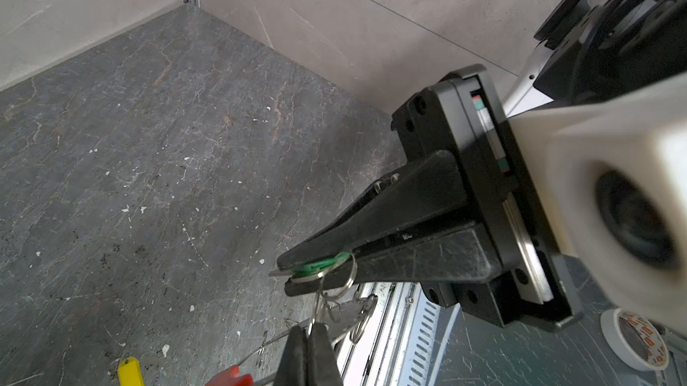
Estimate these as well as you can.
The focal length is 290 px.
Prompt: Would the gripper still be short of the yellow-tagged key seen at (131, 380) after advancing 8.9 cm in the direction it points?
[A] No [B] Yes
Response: [B]

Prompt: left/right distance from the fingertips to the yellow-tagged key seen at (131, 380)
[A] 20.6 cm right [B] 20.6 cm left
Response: [B]

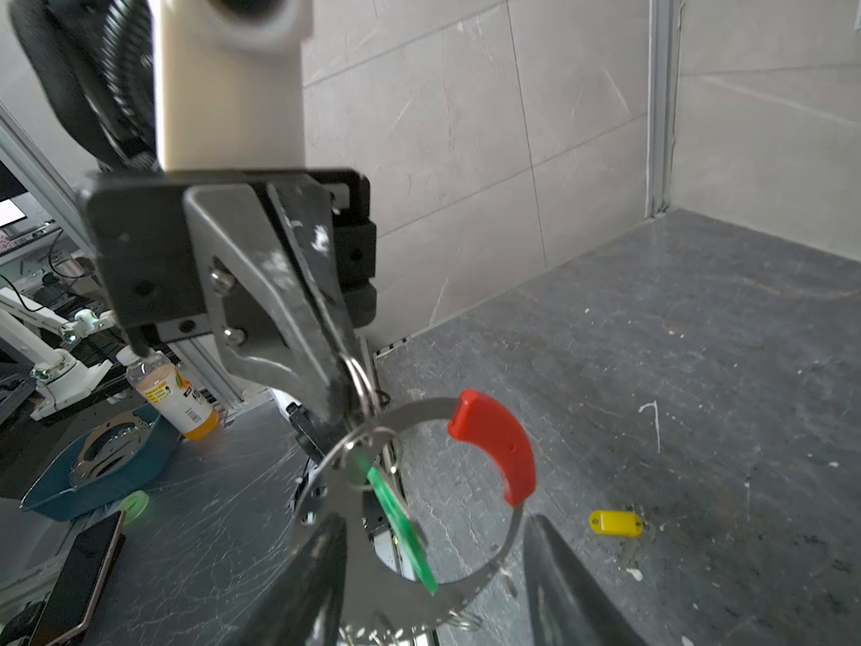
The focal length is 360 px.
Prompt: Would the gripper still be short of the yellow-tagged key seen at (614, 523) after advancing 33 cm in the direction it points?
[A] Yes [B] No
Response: [B]

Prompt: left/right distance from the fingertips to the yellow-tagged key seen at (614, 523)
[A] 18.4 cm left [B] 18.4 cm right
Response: [B]

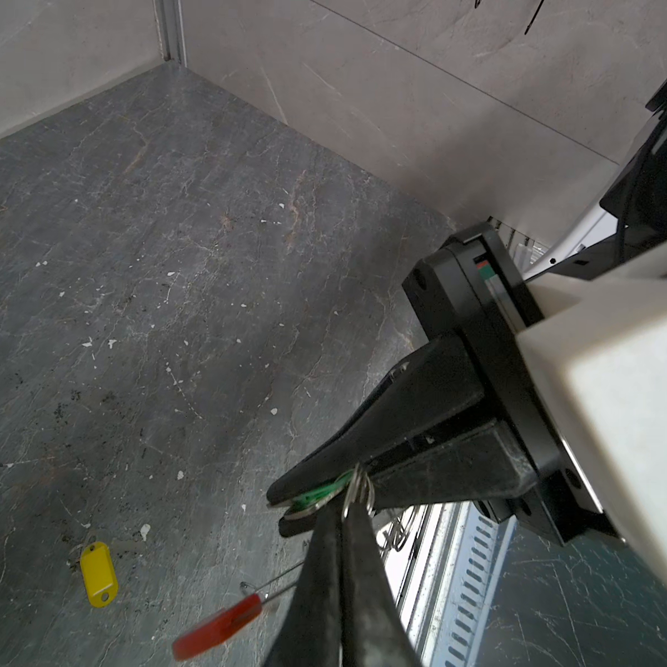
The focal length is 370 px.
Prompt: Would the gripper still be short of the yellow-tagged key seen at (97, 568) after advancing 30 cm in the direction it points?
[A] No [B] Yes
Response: [A]

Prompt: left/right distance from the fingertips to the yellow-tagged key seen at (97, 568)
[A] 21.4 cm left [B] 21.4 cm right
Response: [A]

